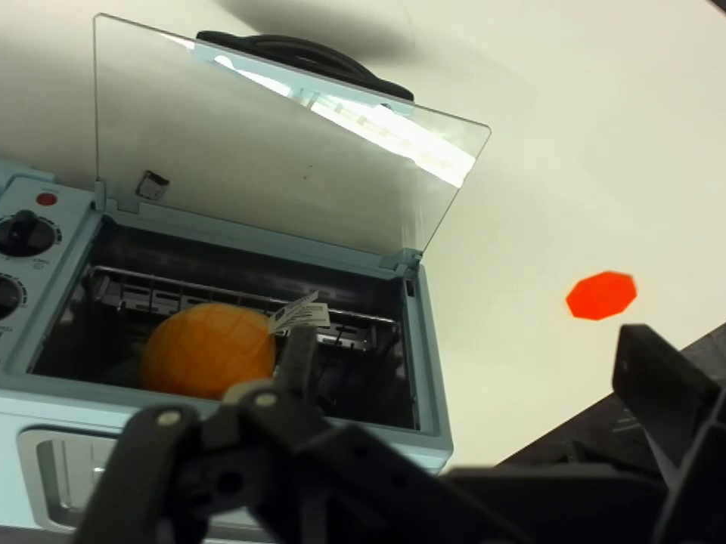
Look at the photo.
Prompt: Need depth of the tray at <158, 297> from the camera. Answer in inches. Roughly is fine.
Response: 18

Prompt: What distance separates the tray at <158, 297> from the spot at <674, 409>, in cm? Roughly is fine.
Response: 41

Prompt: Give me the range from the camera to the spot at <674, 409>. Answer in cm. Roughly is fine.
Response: 13

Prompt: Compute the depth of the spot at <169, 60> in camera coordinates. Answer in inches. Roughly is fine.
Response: 13

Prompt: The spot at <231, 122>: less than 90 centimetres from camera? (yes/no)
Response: Yes

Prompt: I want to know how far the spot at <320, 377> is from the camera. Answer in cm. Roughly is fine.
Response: 53

